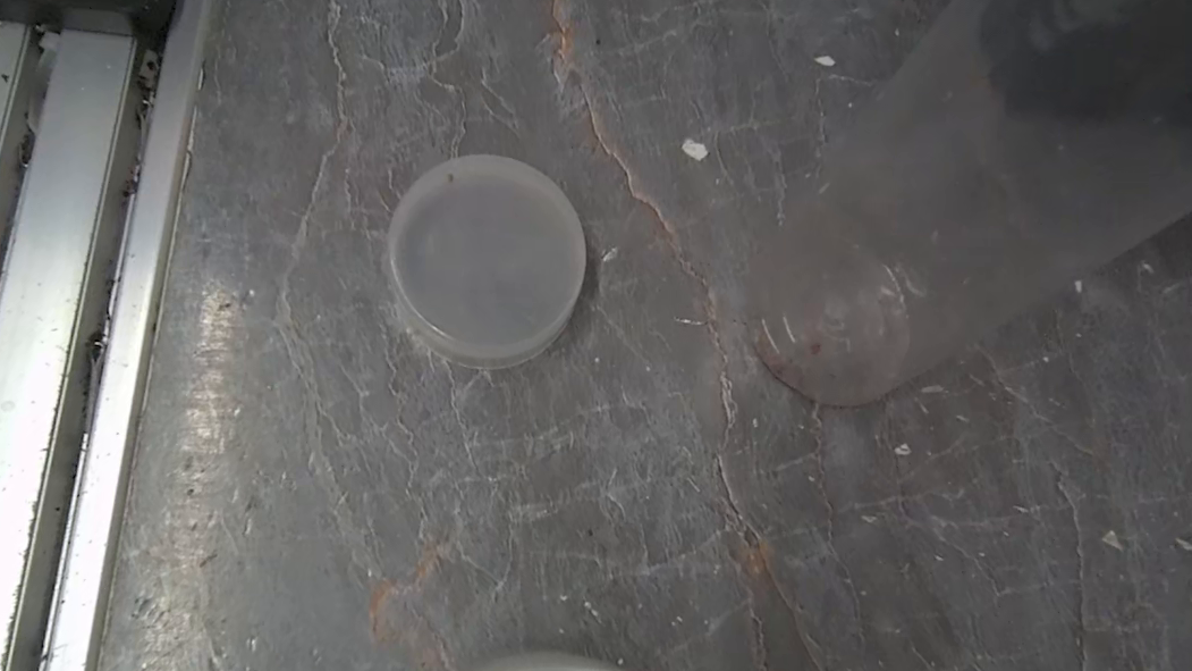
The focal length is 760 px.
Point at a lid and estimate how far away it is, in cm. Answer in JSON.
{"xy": [481, 233], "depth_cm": 21.4}
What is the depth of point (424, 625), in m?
0.196
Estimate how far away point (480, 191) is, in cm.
21.6
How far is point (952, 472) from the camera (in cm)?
22.7
